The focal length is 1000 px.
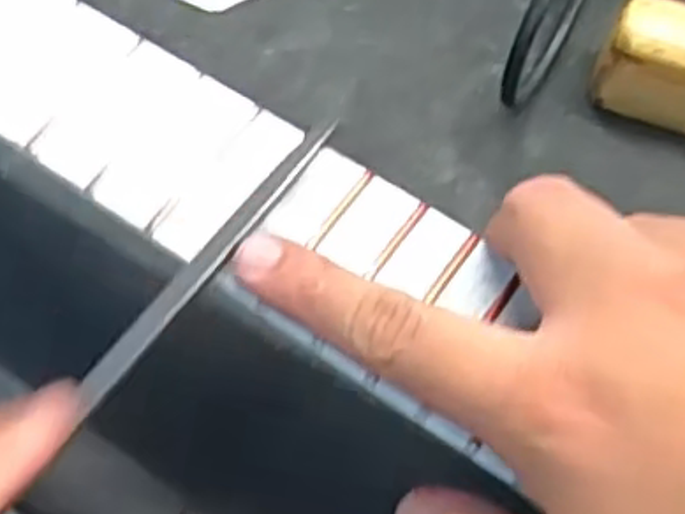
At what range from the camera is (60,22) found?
0.303 m

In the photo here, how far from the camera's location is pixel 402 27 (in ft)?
1.329

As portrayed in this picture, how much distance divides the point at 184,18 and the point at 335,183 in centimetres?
14.8

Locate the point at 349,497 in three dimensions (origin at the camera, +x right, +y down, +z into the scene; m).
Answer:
(0.002, 0.073, 0.296)

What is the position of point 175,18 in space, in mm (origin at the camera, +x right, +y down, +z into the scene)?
(-66, -93, 398)

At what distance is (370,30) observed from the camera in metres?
0.404

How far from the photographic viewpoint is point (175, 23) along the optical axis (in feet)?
1.299

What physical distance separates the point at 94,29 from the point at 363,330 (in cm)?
13.4

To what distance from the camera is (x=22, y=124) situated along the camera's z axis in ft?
0.935

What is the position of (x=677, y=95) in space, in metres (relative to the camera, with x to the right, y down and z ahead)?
(0.117, -0.055, 0.365)

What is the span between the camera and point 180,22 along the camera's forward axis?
397 mm

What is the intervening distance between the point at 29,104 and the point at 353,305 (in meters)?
0.119

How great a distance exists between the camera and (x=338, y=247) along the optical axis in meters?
0.274

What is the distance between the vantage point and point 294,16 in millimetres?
404

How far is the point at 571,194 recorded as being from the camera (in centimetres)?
25.0
